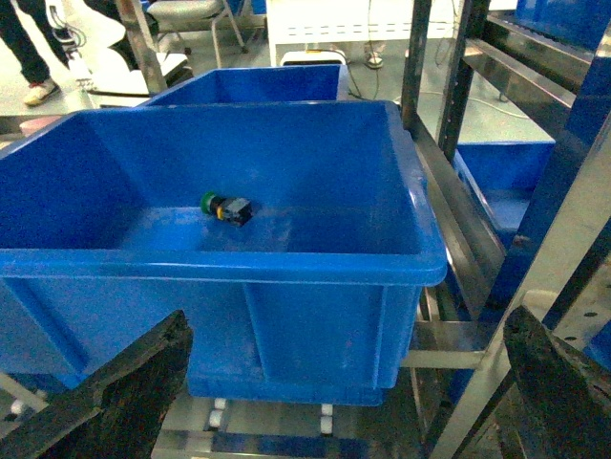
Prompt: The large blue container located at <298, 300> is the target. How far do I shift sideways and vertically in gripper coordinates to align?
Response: It's 0.8 inches to the left and 4.4 inches down in the gripper's frame.

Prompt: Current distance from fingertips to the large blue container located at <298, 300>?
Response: Looks like 7.2 inches.

